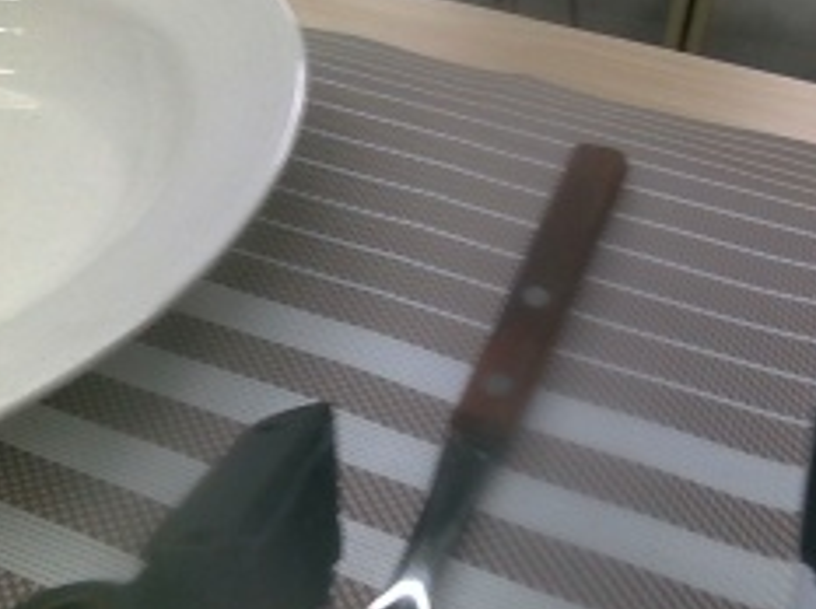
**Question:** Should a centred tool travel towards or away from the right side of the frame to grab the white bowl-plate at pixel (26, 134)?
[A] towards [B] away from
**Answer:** B

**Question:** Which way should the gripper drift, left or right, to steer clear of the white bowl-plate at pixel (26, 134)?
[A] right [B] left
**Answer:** A

